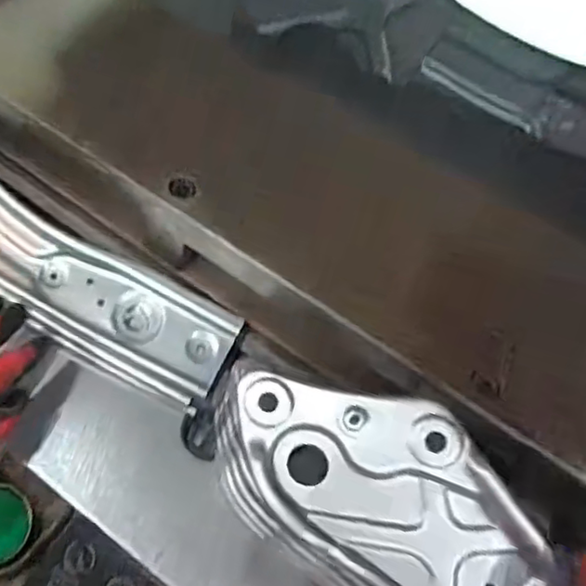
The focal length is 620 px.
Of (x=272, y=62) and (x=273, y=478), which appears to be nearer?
(x=273, y=478)

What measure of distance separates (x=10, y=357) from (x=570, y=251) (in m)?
0.398

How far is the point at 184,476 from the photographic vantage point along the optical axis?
19.80 inches

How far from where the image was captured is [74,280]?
50.8 centimetres

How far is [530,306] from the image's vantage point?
0.505m

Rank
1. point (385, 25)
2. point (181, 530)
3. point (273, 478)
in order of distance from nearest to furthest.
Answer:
point (273, 478)
point (385, 25)
point (181, 530)

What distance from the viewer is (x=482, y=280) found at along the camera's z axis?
0.507 metres

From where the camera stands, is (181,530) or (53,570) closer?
(181,530)

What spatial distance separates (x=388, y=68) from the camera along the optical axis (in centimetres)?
45.6

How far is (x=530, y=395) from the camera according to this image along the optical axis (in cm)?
50.5

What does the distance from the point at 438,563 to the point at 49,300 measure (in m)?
0.340

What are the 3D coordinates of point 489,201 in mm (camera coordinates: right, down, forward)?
(130, -68, 492)

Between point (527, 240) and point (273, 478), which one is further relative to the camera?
point (527, 240)

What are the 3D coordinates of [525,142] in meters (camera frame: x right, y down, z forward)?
(0.148, -0.105, 0.474)

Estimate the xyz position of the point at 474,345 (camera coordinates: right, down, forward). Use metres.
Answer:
(0.123, 0.037, 0.513)

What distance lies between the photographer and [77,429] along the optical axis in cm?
49.5

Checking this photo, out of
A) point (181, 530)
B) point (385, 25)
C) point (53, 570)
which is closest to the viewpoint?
point (385, 25)

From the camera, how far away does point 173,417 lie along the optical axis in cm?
51.3

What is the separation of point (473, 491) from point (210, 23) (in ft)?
1.268

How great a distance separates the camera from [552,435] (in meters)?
0.500

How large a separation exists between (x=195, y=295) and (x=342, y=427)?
0.194 metres

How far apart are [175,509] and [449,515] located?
207mm

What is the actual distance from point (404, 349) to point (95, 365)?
0.812ft
